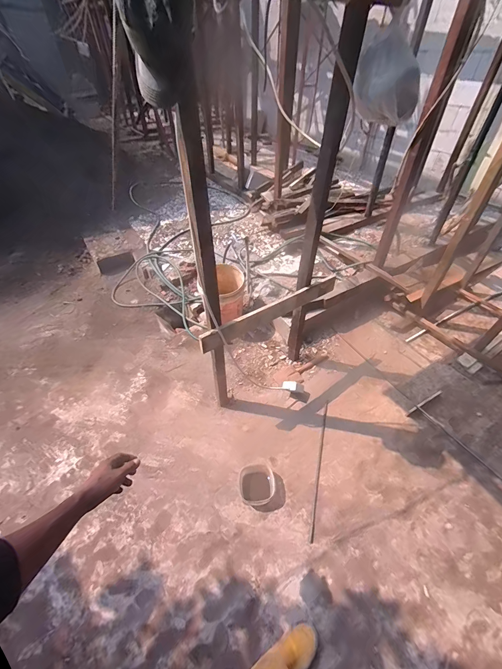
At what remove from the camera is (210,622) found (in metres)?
1.009

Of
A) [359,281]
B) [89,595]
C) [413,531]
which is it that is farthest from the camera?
[359,281]

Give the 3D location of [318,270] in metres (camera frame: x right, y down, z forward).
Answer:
(0.514, -0.495, 2.182)

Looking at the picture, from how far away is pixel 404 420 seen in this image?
4.958ft

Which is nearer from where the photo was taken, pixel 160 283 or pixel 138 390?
pixel 138 390

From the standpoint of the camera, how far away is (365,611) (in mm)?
1022

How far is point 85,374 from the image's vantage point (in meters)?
1.689

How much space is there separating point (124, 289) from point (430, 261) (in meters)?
2.259

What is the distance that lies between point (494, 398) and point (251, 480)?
55.22 inches

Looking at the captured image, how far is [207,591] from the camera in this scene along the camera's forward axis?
106.6 cm

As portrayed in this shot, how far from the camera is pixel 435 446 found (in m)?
1.433

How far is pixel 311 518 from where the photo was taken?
1.222 m

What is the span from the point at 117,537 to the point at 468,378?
77.52 inches

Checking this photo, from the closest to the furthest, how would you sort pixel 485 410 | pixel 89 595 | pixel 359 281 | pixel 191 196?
pixel 191 196 < pixel 89 595 < pixel 485 410 < pixel 359 281

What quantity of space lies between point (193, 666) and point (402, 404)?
4.576ft

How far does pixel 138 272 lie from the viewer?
2.192m

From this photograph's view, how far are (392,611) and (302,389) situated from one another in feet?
3.099

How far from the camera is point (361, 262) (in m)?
2.133

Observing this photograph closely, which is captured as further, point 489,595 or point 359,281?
point 359,281

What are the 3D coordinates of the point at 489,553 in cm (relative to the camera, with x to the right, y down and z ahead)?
(93.8, 86.3, 113.4)

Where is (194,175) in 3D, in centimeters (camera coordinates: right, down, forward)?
(-16.4, -45.7, 82.2)

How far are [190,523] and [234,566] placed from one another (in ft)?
0.771
